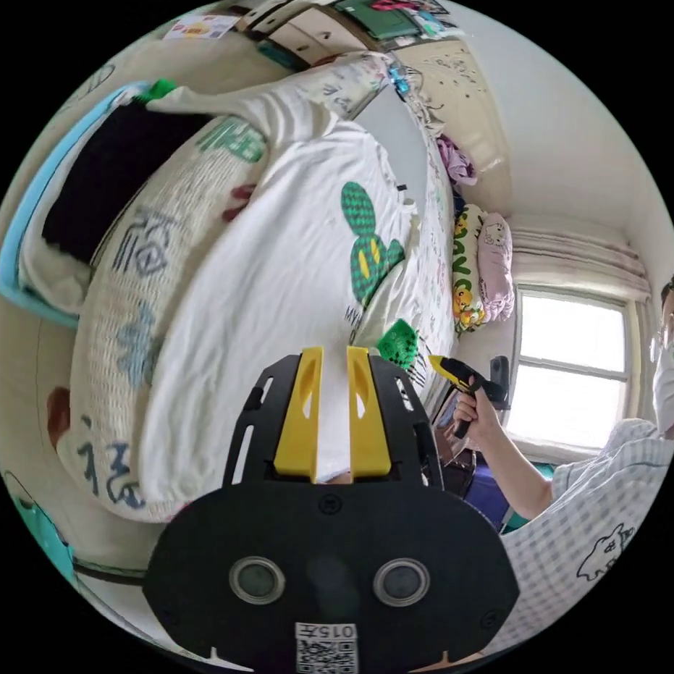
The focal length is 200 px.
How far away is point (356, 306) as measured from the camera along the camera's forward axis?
32.4cm

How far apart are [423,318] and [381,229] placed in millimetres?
376

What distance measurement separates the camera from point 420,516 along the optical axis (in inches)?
1.53

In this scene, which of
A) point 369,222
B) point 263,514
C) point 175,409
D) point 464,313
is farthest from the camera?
point 464,313

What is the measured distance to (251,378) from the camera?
19.4 centimetres

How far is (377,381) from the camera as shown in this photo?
9.4cm

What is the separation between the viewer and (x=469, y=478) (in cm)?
77.8

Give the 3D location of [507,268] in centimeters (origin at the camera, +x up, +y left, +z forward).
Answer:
(44.6, -108.5, 98.2)

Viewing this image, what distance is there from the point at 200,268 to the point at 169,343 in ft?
0.23

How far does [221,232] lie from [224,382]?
0.480ft

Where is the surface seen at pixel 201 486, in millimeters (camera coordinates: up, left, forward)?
(-152, 140, 145)

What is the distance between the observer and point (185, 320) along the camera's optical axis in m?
0.15

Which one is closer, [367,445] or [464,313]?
[367,445]

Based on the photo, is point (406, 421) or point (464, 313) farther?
point (464, 313)

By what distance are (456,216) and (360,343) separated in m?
1.50

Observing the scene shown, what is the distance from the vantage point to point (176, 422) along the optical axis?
5.27 inches

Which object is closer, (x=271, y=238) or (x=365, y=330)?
(x=271, y=238)

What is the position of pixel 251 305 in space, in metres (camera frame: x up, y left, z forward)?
(0.031, 0.085, 0.191)

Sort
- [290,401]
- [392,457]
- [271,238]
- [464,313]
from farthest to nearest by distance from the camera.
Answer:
[464,313], [271,238], [290,401], [392,457]

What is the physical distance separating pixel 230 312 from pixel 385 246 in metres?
0.33

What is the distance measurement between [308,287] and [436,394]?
0.88m

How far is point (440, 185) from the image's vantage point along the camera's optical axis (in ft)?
2.88

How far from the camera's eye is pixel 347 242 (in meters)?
0.29
